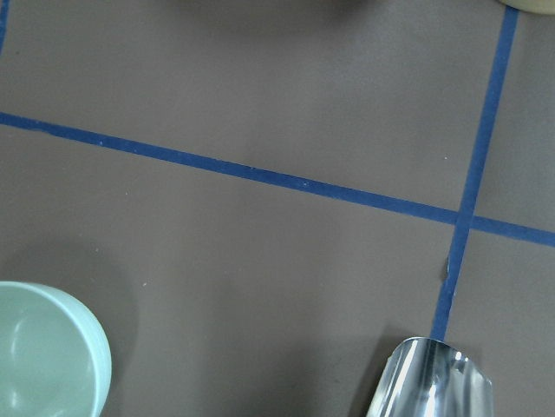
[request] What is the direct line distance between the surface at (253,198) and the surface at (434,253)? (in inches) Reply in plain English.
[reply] The straight-line distance between the surface at (253,198) and the surface at (434,253) is 5.5 inches.
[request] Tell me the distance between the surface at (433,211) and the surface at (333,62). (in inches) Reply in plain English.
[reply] In the real scene, the surface at (433,211) and the surface at (333,62) are separated by 5.3 inches, point to point.
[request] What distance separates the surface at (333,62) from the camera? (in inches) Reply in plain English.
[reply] The surface at (333,62) is at a depth of 12.0 inches.
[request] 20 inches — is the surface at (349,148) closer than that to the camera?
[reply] yep
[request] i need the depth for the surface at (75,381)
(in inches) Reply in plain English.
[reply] The surface at (75,381) sits 12.5 inches from the camera.
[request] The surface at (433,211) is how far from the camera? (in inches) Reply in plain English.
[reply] The surface at (433,211) has a depth from the camera of 11.6 inches.
